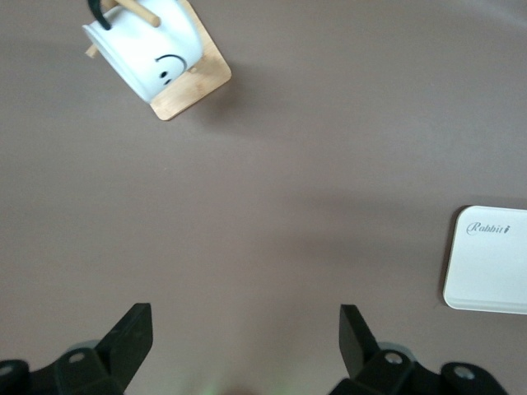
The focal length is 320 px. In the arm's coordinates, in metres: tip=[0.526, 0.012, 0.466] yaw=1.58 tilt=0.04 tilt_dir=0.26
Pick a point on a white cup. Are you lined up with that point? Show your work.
White cup: pixel (149, 55)
Going straight down, the gripper lands at: (258, 202)
Gap right in the picture ≈ -0.103 m
Gap up in the picture ≈ 0.190 m
Picture right, in the arm's axes = (cos(yaw), sin(yaw)) = (cos(1.58), sin(1.58)) = (-0.009, 1.000)
Picture up, in the arm's axes = (-sin(yaw), cos(yaw)) = (-1.000, -0.009)
Move = gap right · picture right + gap up · picture up = -0.103 · (-0.009, 1.000) + 0.190 · (-1.000, -0.009) = (-0.189, -0.105) m
New position = tip + move = (0.526, 0.012) + (-0.189, -0.105) = (0.337, -0.093) m
Length of the move = √((-0.189)² + (-0.105)²) = 0.216 m
Lined up (within 0.02 m)? 0.216 ≥ 0.02, so no
